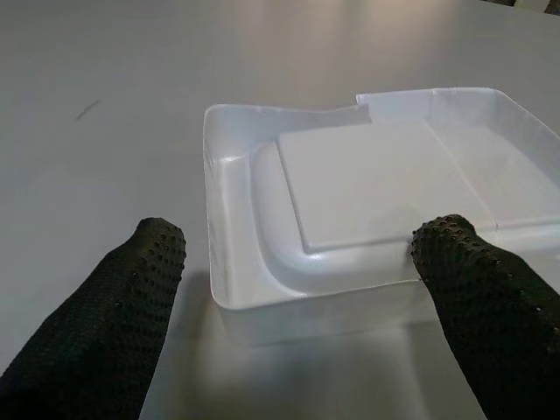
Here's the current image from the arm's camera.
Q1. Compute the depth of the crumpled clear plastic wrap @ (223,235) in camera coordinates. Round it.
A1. No crumpled clear plastic wrap in view, so I can't say.

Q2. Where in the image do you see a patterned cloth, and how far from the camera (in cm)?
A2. This photo doesn't show any patterned cloth.

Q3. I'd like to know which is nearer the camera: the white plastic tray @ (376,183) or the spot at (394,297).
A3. The spot at (394,297) is closer to the camera.

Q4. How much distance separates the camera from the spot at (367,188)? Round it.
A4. That's 12 cm.

